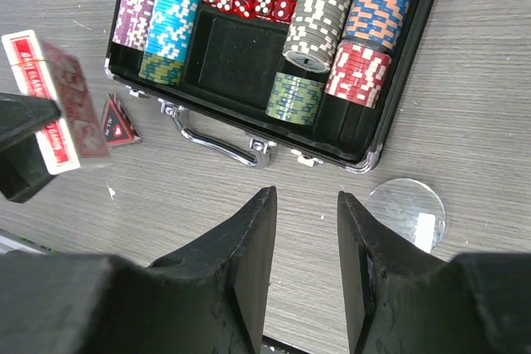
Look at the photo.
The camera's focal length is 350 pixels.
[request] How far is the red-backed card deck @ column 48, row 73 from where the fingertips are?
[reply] 18.9 centimetres
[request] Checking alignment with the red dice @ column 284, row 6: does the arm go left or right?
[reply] left
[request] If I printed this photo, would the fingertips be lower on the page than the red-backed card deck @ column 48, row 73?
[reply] yes
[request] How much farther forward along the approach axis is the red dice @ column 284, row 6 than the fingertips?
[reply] 19.4 centimetres
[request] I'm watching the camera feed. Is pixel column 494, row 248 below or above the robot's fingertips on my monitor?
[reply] below
